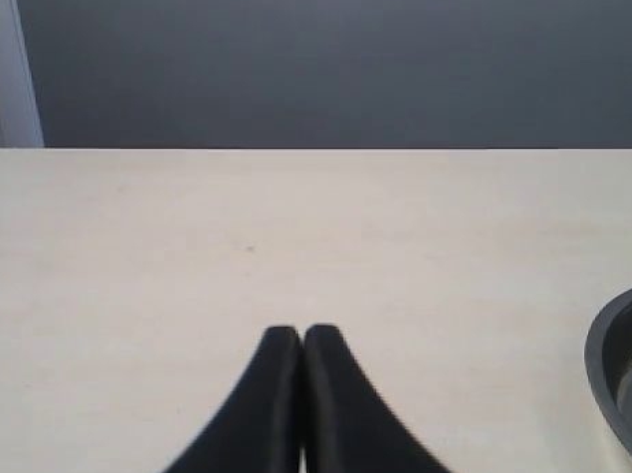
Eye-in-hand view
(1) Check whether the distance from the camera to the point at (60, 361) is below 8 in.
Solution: no
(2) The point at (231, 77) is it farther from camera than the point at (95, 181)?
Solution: yes
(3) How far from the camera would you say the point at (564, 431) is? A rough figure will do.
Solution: 15 in.
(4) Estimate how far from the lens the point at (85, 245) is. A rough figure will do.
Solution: Close to 21 in.
